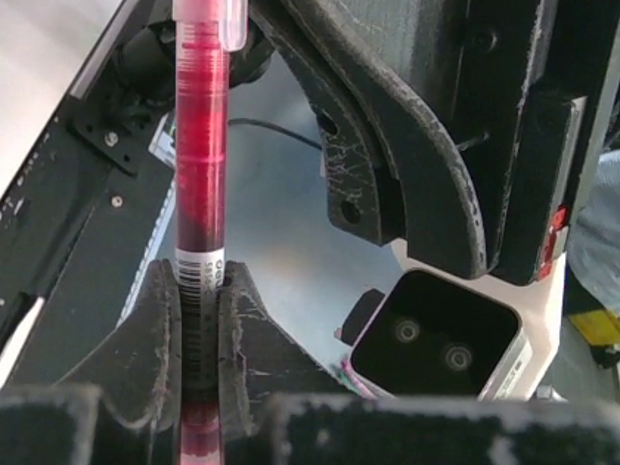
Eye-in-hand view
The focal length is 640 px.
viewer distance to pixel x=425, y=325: 0.20 m
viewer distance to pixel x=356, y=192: 0.17 m
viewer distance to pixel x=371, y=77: 0.13 m
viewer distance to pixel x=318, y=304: 0.68 m
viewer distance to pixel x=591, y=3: 0.15 m
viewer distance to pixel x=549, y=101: 0.15 m
